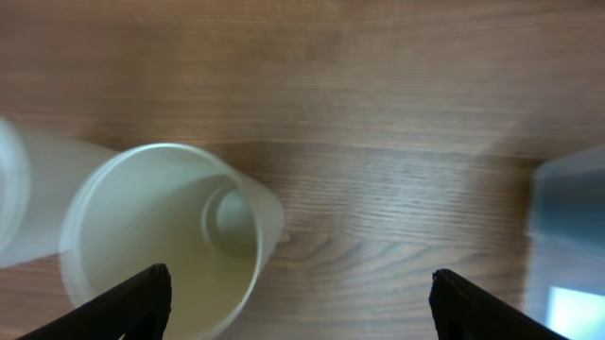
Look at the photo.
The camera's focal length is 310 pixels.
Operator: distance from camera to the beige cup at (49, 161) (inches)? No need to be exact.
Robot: 7 inches
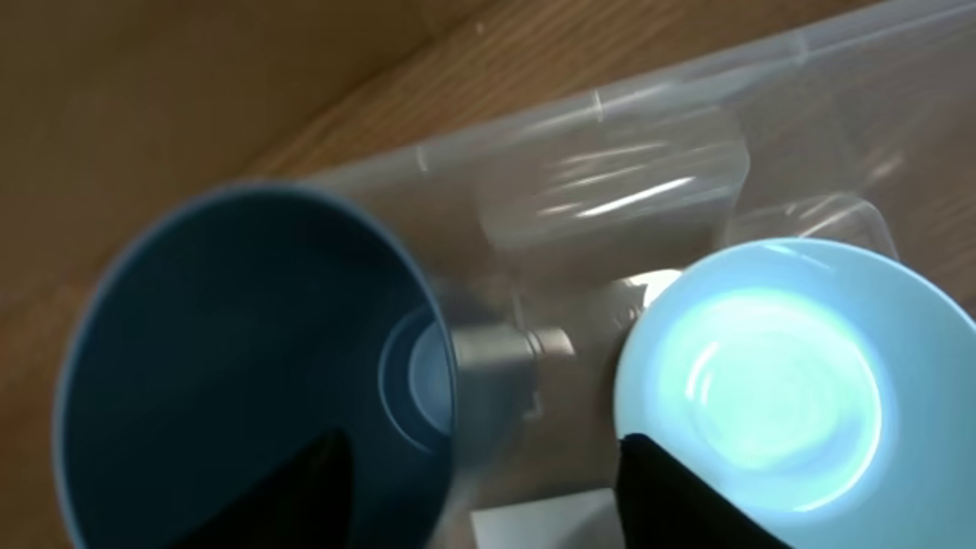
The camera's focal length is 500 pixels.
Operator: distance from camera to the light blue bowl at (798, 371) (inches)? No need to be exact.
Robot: 8 inches
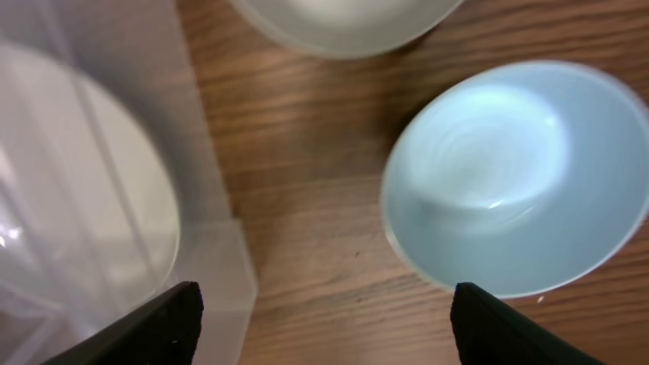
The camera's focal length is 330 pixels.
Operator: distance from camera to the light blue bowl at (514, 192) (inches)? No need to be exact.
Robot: 8 inches
